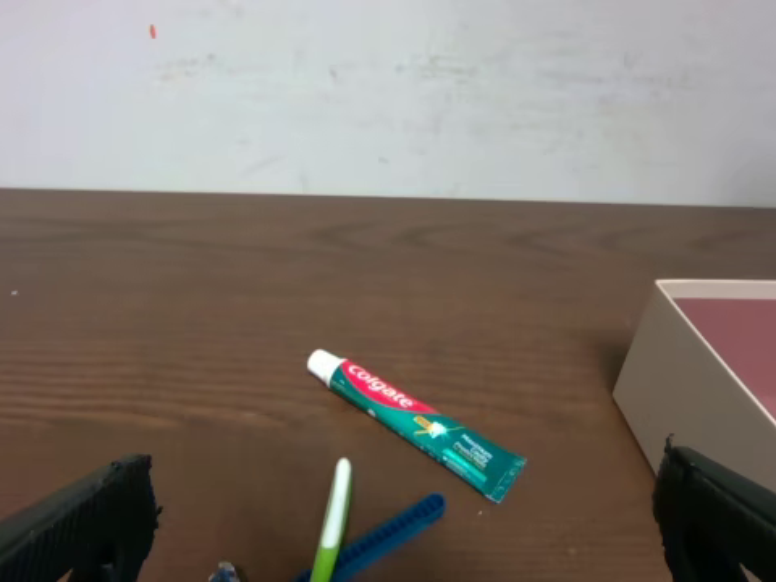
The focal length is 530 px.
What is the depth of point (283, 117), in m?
0.553
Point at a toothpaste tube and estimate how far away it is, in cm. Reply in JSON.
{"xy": [461, 450], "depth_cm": 28.9}
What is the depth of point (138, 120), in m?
0.547
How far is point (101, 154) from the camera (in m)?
0.564
